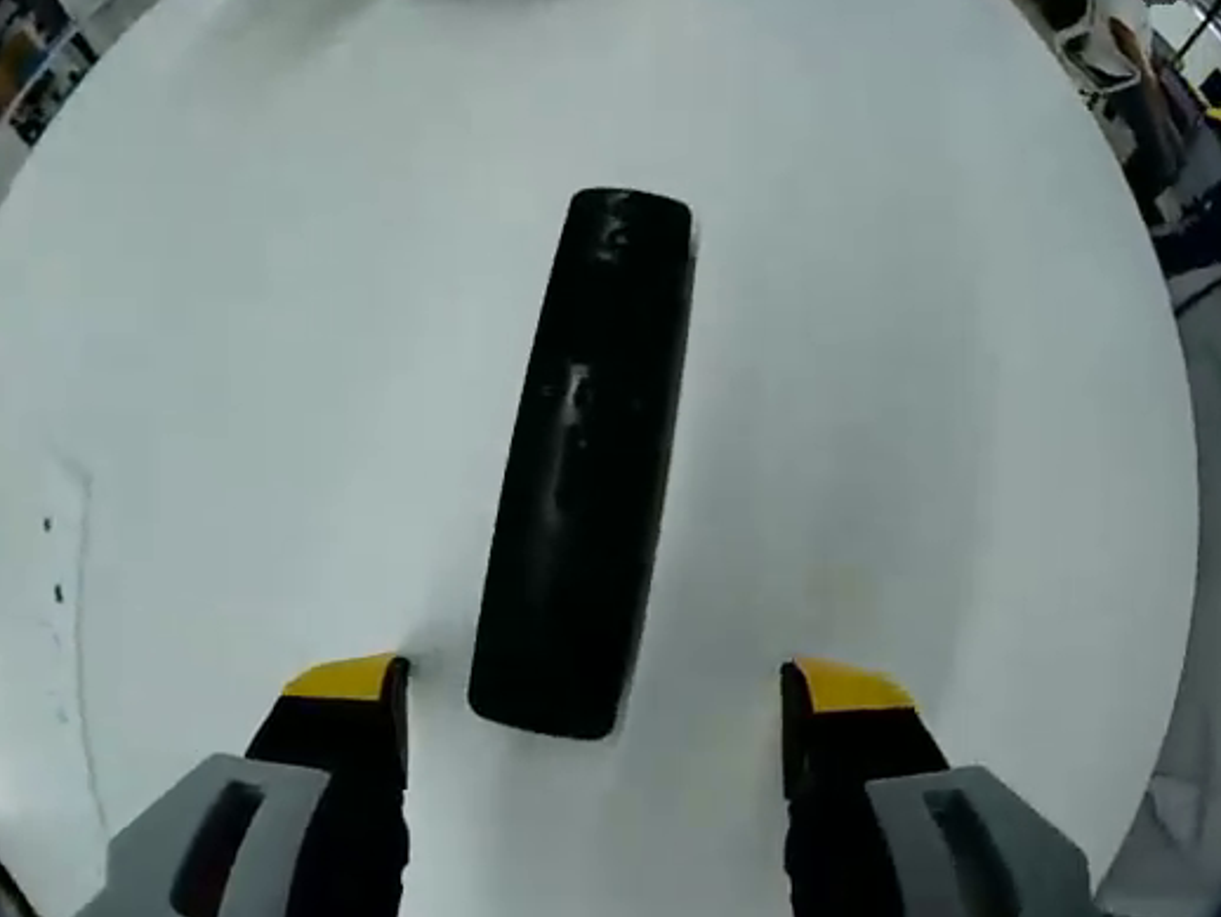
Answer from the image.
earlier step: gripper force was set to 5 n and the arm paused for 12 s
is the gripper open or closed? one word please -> open
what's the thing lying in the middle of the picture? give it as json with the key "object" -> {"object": "black remote"}
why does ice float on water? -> ice floats because it's less dense than liquid water.
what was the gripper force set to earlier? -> the gripper force was set to 5 n.
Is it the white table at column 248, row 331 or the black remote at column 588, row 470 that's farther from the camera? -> white table
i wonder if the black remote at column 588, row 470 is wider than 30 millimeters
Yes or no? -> Yes
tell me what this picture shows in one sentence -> a black remote lies on a white table, with the two yellow-tipped fingers of a gripper reaching in from the bottom.
